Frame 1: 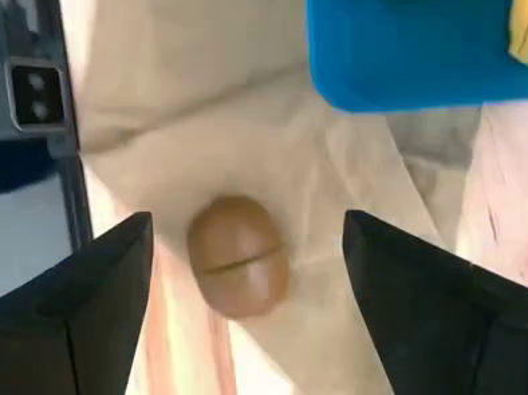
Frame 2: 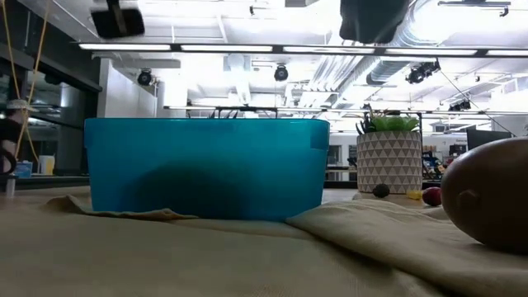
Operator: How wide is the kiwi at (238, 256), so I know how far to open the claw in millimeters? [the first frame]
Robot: Roughly 51 mm
